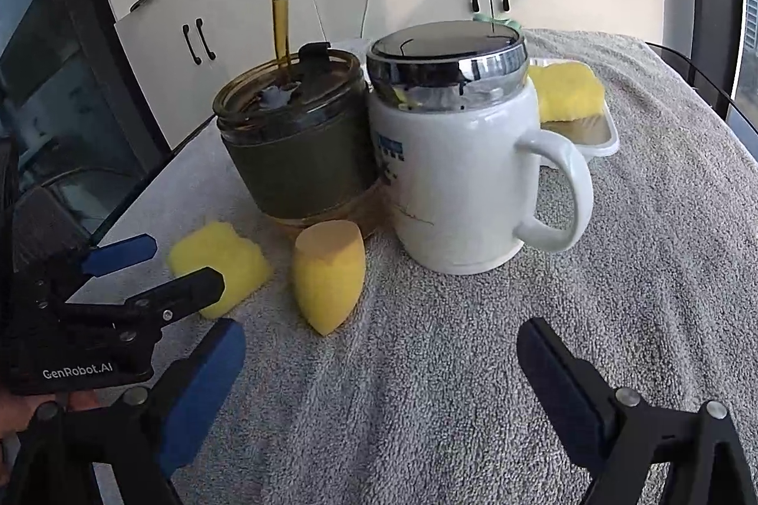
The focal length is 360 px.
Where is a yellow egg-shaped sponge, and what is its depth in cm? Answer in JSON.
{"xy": [330, 250], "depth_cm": 17.6}
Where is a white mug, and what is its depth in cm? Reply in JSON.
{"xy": [458, 172], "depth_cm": 15.0}
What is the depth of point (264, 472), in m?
0.131
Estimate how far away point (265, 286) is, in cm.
22.0
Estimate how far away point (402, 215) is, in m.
0.184
